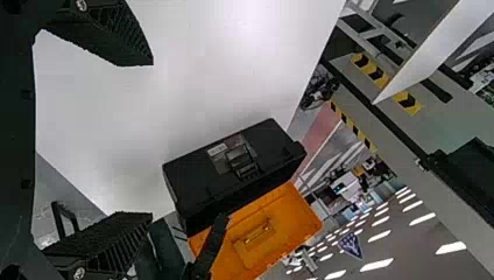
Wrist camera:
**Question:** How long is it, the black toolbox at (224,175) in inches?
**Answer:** 13.6

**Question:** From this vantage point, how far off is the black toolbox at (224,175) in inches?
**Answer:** 23.2

